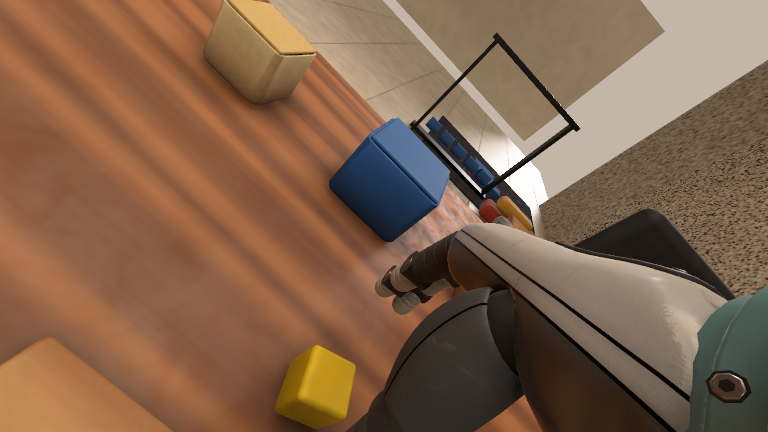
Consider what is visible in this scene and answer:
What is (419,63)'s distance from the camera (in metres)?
4.685

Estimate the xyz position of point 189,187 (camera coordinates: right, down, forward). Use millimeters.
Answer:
(-132, -19, 212)

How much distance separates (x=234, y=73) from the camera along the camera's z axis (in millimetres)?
292

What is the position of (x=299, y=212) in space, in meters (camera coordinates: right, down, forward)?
(-0.072, -0.003, 0.265)

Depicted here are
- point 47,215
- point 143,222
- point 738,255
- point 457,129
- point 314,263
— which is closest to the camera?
point 47,215

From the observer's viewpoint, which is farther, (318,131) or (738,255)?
(738,255)

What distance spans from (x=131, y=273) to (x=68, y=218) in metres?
0.041

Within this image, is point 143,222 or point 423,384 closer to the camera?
point 423,384

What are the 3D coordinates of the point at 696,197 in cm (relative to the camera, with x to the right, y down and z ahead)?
(250.8, -14.8, 251.1)

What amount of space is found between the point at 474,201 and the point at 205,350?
8.905 feet

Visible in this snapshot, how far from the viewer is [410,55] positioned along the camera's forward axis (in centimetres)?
459.2

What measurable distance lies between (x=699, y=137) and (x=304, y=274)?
4.212m

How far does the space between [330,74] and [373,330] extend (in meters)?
0.384

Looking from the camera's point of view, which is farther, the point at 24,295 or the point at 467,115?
the point at 467,115

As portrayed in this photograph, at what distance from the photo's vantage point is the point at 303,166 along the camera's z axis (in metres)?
0.304

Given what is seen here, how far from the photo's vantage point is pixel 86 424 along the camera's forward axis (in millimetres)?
116

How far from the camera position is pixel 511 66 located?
22.399ft

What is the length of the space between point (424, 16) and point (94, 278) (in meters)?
8.146

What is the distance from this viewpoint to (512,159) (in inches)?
202.95

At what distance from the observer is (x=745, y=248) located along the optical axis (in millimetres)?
1952

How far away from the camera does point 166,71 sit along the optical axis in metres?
0.258

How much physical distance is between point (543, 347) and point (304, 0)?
3.578m

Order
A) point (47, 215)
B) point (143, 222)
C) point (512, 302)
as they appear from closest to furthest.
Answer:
point (512, 302)
point (47, 215)
point (143, 222)
